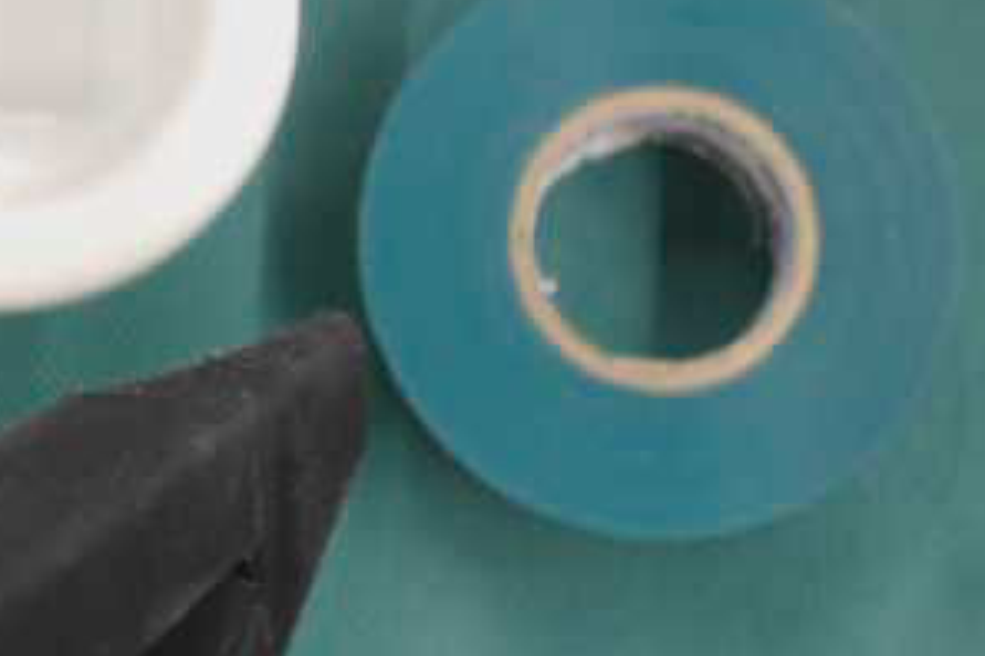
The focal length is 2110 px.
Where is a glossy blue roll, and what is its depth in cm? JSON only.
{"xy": [611, 458], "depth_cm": 25.0}
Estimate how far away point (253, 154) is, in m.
0.228
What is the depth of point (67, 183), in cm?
23.3
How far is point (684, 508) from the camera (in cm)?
25.0
